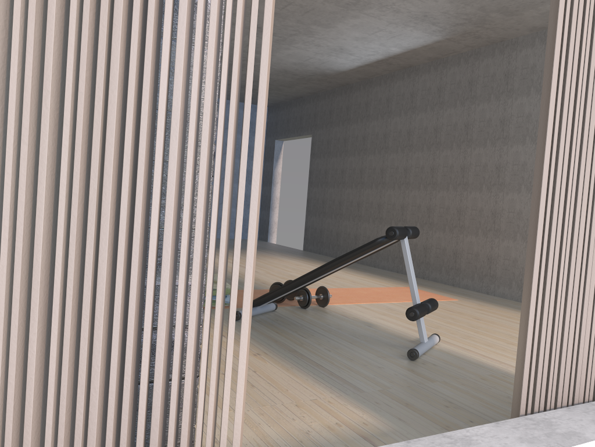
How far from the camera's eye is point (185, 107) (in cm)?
103

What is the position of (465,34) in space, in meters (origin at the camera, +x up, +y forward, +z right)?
(2.01, 5.50, 1.79)

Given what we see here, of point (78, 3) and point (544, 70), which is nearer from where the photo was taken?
point (78, 3)

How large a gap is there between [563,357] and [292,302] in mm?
2849

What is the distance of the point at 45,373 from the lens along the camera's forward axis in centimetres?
94

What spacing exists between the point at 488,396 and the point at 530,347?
39.2 inches

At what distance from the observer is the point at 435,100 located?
648cm

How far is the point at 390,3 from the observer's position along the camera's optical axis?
4819 millimetres

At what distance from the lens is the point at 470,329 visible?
3.86 meters

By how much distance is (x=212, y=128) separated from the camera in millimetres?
1061

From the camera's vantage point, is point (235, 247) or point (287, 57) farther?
point (287, 57)

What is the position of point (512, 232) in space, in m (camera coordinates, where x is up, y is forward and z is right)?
(-0.09, 5.41, 2.25)

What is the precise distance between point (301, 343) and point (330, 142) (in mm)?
5863

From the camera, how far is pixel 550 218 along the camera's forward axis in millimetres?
1594

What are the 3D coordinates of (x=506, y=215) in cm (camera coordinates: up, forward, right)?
(8, 547, 222)

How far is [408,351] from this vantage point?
2.93 metres

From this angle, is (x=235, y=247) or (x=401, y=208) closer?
(x=235, y=247)

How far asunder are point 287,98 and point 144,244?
29.3 feet

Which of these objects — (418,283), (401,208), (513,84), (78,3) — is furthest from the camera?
(401,208)

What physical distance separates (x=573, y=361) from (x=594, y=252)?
0.37 metres

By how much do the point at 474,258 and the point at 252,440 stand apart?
457 cm

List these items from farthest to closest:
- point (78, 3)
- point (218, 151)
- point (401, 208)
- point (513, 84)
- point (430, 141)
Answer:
point (401, 208), point (430, 141), point (513, 84), point (218, 151), point (78, 3)

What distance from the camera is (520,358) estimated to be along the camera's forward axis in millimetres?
1603
